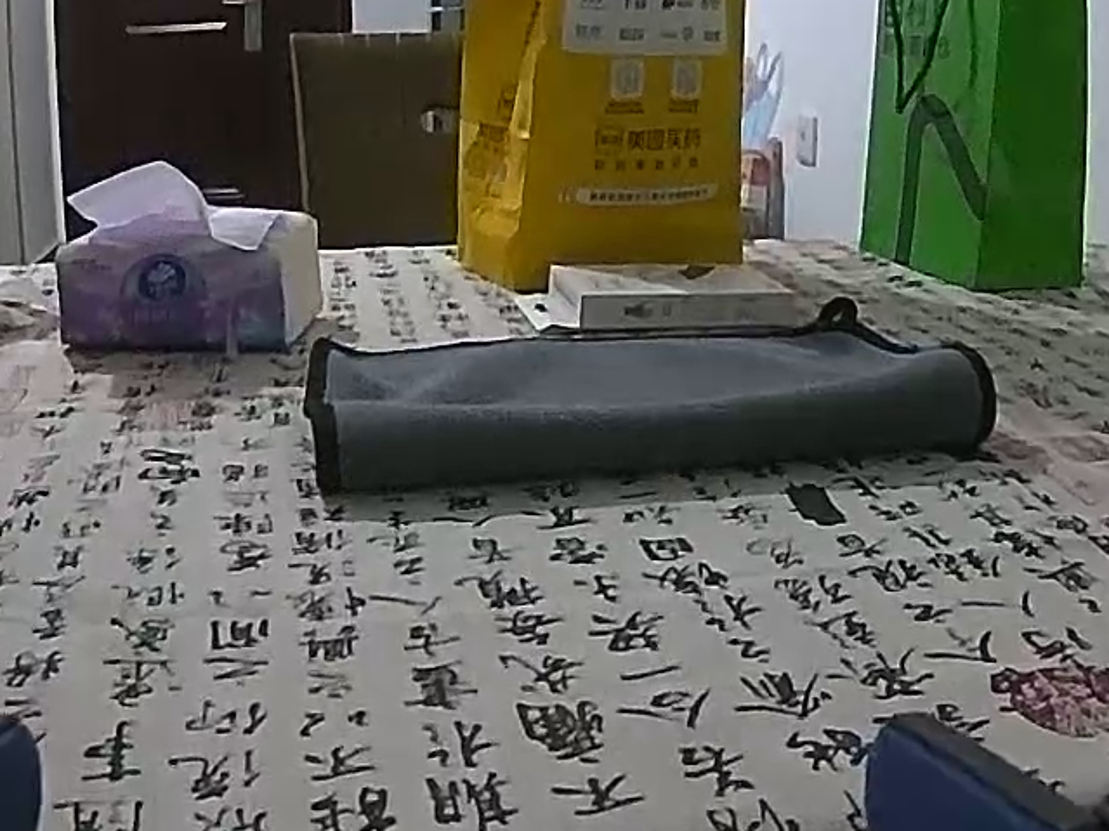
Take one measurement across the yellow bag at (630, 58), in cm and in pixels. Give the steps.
Real size: about 19.4 cm
Edge pixels: (464, 56), (742, 61)
Size in pixels = sqrt((742 - 464)^2 + (61 - 56)^2) = 278 px
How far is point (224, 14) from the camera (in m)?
4.874
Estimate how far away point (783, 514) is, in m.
0.473
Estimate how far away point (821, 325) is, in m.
0.718
